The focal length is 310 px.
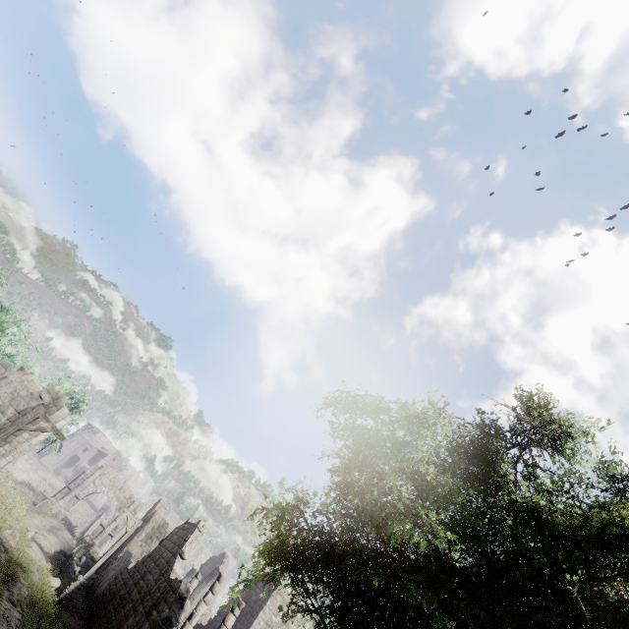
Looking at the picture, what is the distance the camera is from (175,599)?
13945 mm

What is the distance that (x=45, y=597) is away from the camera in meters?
15.9

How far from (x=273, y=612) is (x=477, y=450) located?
2518cm

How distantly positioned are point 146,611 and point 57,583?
23.9 ft

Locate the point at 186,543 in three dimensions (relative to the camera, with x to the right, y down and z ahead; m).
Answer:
(-7.41, 13.26, 18.17)

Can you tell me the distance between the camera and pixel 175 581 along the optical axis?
15242 millimetres

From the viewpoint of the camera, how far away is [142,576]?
18484 millimetres

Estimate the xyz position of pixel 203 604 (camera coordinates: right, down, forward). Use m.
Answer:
(-6.13, 16.10, 17.44)

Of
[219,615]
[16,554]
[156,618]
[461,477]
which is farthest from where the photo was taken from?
[219,615]

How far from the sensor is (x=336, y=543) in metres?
6.49

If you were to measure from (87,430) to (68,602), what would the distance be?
64297mm

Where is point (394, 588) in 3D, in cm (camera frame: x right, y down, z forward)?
(146, 499, 574)

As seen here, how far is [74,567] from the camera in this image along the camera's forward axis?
894 inches

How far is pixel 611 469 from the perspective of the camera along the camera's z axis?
6.24 meters

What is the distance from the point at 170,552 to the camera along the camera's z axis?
733 inches

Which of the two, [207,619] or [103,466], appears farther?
[103,466]

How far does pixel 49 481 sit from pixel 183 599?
61980mm

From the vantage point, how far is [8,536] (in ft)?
57.5

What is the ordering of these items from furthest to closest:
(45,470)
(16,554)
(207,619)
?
(45,470), (207,619), (16,554)

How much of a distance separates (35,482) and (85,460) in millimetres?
15245

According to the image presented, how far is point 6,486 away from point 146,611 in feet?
65.4

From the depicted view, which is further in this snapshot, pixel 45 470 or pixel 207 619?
pixel 45 470
